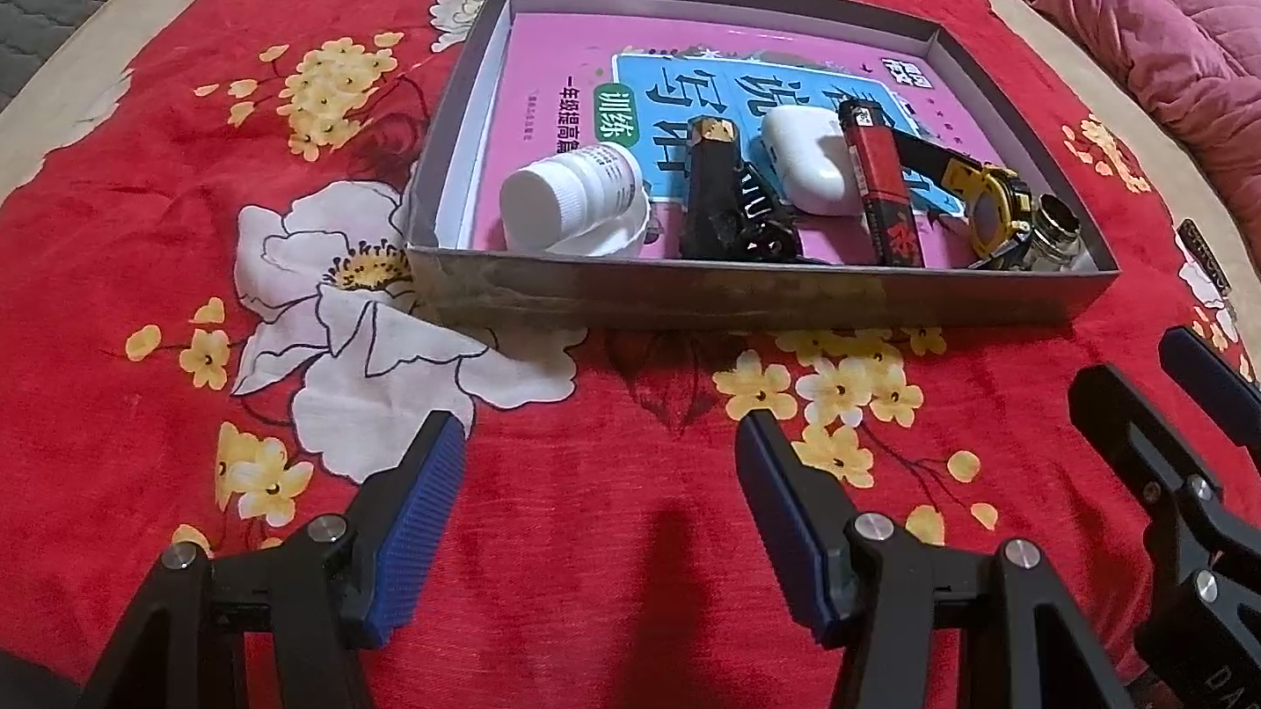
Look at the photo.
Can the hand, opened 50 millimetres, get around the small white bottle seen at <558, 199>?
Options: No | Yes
Yes

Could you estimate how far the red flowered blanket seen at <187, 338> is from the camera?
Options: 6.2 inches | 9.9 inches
6.2 inches

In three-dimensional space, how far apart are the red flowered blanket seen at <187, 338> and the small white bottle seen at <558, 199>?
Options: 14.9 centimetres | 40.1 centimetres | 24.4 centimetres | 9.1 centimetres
14.9 centimetres

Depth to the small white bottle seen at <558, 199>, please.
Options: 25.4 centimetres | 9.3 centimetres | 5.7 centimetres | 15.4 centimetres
15.4 centimetres

